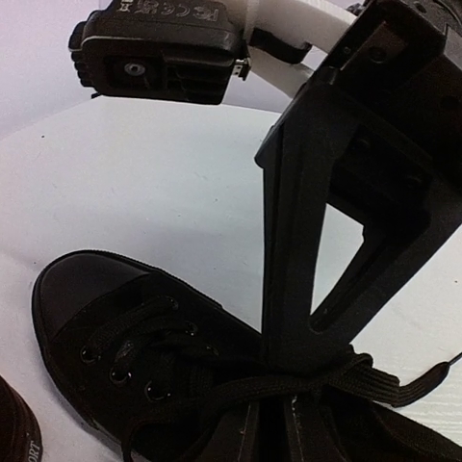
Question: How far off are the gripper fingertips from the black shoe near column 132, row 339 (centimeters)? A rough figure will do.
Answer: ~6 centimeters

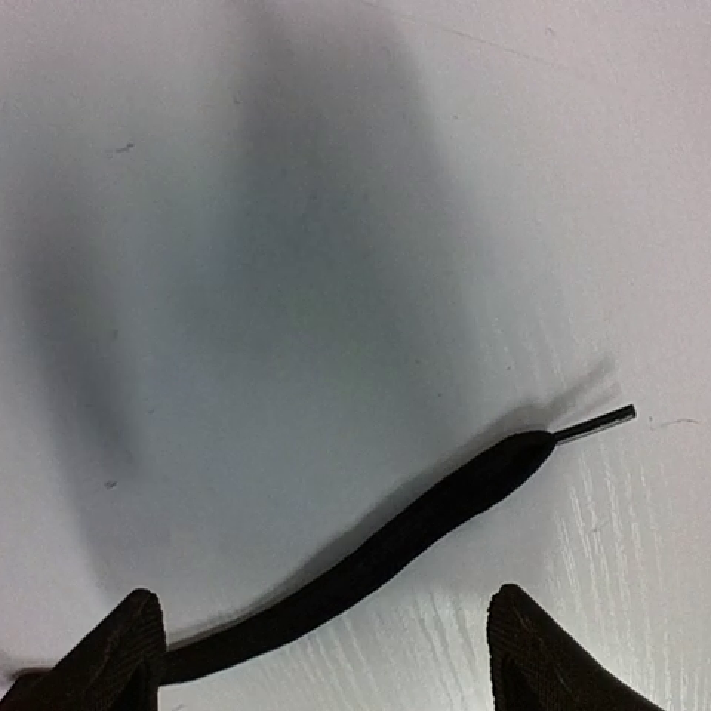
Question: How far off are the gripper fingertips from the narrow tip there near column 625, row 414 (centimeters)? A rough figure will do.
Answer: ~7 centimeters

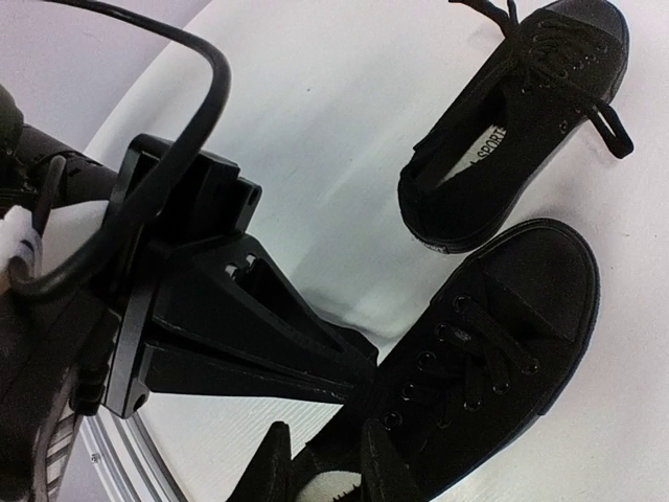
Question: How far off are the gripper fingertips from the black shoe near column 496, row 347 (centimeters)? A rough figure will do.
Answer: ~9 centimeters

